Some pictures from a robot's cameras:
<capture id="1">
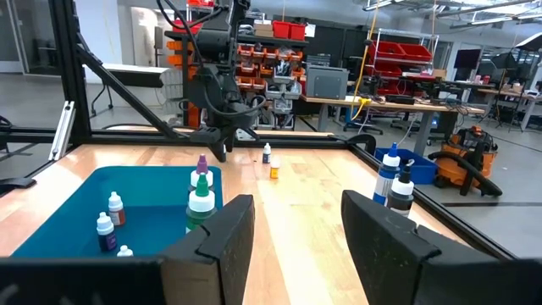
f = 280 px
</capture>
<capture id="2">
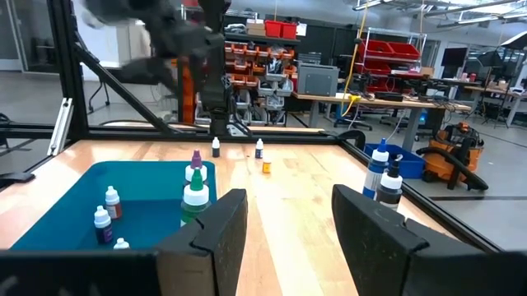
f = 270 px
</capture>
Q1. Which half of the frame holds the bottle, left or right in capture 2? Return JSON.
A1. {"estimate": "left"}

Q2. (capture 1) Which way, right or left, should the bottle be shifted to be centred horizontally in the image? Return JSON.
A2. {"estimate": "right"}

